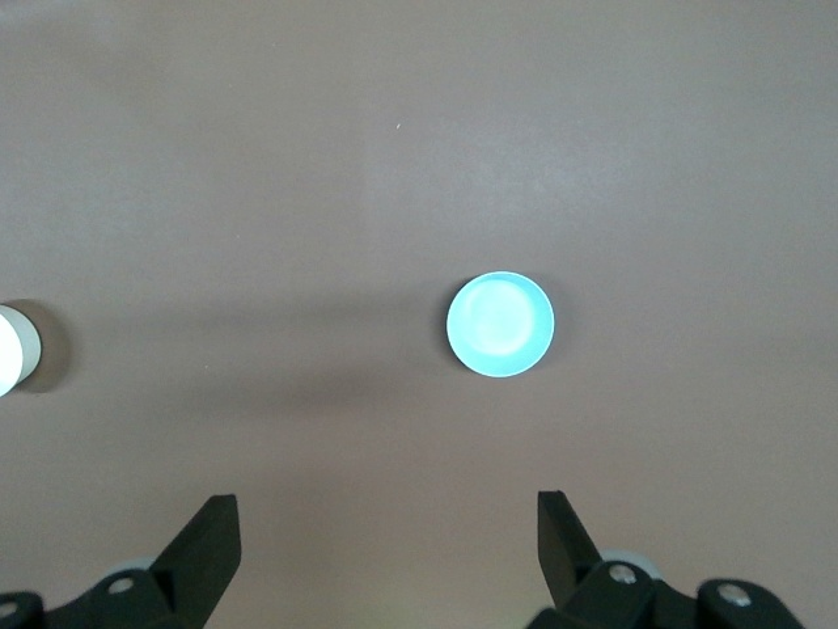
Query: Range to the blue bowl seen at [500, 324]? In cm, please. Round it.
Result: About 61 centimetres from the camera.
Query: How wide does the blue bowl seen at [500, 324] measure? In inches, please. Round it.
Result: I'd estimate 5 inches.
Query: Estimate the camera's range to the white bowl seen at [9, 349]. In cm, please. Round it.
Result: That's 57 centimetres.
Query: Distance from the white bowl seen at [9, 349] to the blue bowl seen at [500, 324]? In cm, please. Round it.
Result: roughly 56 centimetres
